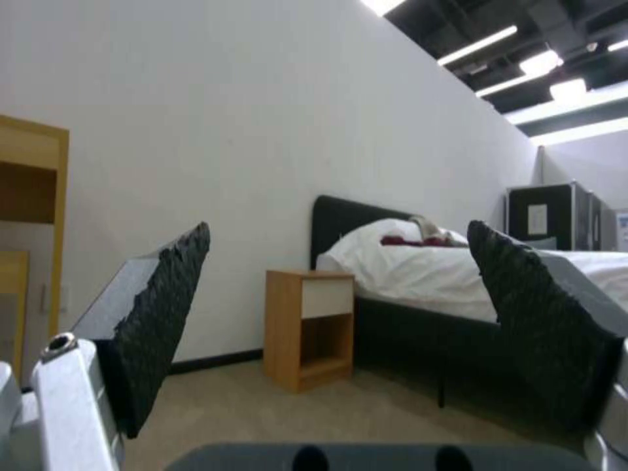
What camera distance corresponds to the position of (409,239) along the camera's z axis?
1.958 metres

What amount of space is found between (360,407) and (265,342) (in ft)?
1.831

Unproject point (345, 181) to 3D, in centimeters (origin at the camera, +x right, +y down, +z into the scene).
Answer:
(21.8, -29.4, 229.5)

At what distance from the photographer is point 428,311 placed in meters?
1.434

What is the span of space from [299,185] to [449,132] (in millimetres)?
1808

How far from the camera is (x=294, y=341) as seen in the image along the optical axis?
1.494 meters

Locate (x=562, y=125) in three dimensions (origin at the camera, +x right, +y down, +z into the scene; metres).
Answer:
(4.115, -1.386, 5.309)

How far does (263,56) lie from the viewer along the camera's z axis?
1885 mm

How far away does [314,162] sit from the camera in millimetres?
2129

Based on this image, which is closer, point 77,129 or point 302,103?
point 77,129

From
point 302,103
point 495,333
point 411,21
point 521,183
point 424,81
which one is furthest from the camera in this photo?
point 411,21

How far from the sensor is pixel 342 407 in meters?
1.382

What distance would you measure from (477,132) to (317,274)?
2.711m

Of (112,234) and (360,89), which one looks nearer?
(112,234)

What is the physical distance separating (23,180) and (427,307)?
1548 millimetres

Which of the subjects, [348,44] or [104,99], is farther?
[348,44]

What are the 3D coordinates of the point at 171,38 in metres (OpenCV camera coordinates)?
(-0.712, -0.737, 1.581)

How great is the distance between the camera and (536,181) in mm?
4391

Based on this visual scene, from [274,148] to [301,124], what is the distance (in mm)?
246

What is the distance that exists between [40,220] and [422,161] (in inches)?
102.42

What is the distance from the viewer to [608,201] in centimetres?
384.9

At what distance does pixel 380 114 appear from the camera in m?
2.497

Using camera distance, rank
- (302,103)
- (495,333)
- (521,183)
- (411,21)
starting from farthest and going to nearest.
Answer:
(411,21) > (521,183) > (302,103) > (495,333)
